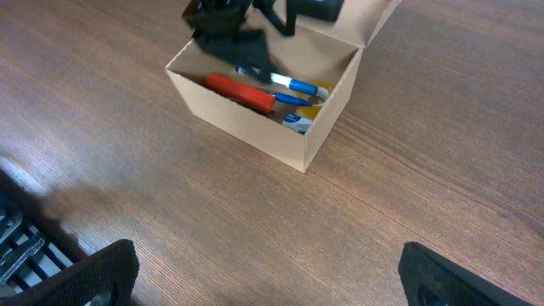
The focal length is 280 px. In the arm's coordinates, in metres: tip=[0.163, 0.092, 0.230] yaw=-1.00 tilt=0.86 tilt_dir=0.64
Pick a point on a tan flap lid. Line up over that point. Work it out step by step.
Tan flap lid: at (365, 14)
Spot straight below the gripper: (287, 271)
Error right in the image ≈ 0.107 m
Error up in the image ≈ 0.298 m
Image right, in the arm's axes = (cos(yaw), sin(yaw)) = (cos(-1.00), sin(-1.00)) = (0.540, -0.841)
Image up, in the arm's axes = (-sin(yaw), cos(yaw)) = (0.841, 0.540)
Move = error right * image right + error up * image up = 0.107 * (0.540, -0.841) + 0.298 * (0.841, 0.540) = (0.308, 0.071) m
New position = tip + move = (0.163, 0.092) + (0.308, 0.071) = (0.471, 0.163) m
Length of the move = sqrt(0.308^2 + 0.071^2) = 0.316 m
Lined up before the move (within 0.02 m)? 0.316 >= 0.02, so no
